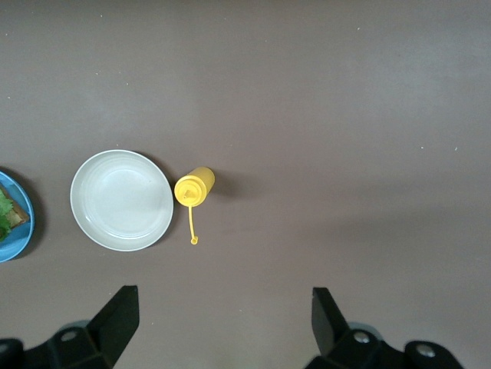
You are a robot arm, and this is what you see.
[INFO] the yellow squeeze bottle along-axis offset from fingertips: 0.26 m
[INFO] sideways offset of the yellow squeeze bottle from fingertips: 0.06 m left
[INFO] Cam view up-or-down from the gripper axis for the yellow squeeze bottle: up
